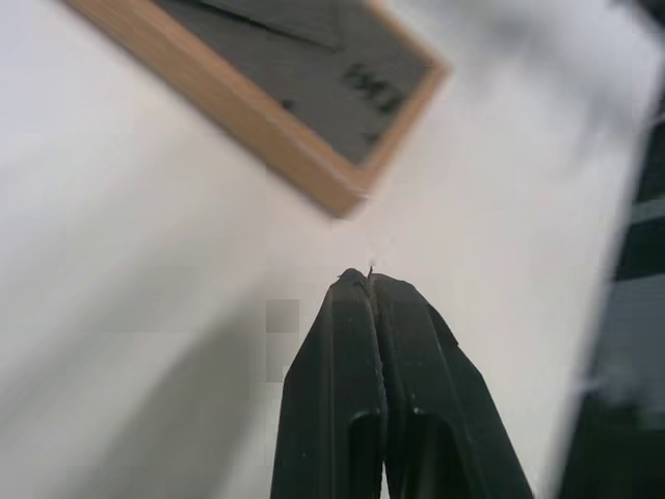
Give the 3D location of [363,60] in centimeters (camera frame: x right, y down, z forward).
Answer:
(1.4, -8.7, 18.6)

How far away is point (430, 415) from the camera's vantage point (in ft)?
0.19

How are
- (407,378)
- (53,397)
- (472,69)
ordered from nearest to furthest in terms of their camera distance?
(407,378) → (53,397) → (472,69)

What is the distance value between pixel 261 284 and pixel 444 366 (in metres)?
0.09

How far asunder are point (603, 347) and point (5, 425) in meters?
0.26

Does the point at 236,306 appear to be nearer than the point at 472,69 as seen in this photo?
Yes

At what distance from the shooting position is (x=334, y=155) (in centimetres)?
15.7

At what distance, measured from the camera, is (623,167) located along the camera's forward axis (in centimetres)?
30.1

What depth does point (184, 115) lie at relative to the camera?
15.9cm

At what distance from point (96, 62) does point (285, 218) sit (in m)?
0.09

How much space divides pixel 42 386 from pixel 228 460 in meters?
0.05

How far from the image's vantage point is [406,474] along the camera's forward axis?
62mm

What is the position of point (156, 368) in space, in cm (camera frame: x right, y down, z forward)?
(-5.0, 3.4, 11.6)

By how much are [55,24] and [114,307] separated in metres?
0.11

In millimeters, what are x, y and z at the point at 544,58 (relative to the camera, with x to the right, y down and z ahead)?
(164, -148, 311)

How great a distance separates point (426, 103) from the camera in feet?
0.64

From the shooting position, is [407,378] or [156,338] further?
[156,338]

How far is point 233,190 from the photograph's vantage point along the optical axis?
0.511ft

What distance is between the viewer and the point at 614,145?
0.31m

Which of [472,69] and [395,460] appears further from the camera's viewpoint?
[472,69]

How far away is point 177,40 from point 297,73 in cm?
4.6

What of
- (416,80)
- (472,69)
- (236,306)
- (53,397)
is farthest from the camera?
(472,69)

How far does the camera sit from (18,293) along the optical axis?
0.359 feet
